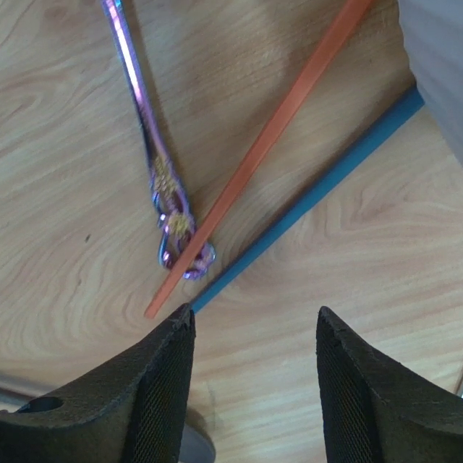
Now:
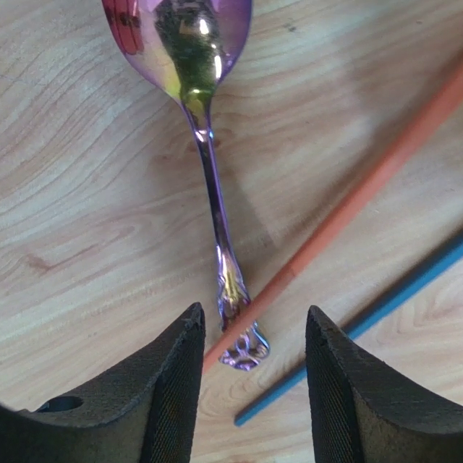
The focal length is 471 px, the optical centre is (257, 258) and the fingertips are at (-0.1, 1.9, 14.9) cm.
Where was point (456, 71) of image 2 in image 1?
out of view
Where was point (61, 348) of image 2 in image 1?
out of view
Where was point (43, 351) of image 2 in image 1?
out of view
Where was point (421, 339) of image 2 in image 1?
[351, 246]
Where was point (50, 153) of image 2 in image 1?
out of view
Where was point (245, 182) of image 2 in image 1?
[145, 46]
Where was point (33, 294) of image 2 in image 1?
out of view
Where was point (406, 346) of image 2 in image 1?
[336, 254]
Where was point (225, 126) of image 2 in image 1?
out of view
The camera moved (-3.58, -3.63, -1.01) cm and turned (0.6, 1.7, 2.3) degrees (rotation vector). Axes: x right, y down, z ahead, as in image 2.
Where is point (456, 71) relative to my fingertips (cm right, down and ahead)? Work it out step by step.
Same point in image 1: out of view, so can't triangulate
Depth: about 12.9 cm
Right of the camera = (x - centre x) * depth / focal length = (456 - 257) * 12.9 / 471 = 5.5 cm
Down from the camera = (y - centre y) * depth / focal length = (71 - 258) * 12.9 / 471 = -5.1 cm
Offset = (right, down, depth) - fingertips = (5.5, -5.1, 12.9) - (-0.1, 1.9, 14.9) = (5.6, -7.0, -2.0) cm
Between the fingers? no
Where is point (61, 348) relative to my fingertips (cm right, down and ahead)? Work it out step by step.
Same point in image 1: out of view, so can't triangulate
Depth: about 18.6 cm
Right of the camera = (x - centre x) * depth / focal length = (61 - 257) * 18.6 / 471 = -7.7 cm
Down from the camera = (y - centre y) * depth / focal length = (348 - 258) * 18.6 / 471 = 3.6 cm
Offset = (right, down, depth) - fingertips = (-7.7, 3.6, 18.6) - (-0.1, 1.9, 14.9) = (-7.6, 1.7, 3.7) cm
Between the fingers? no
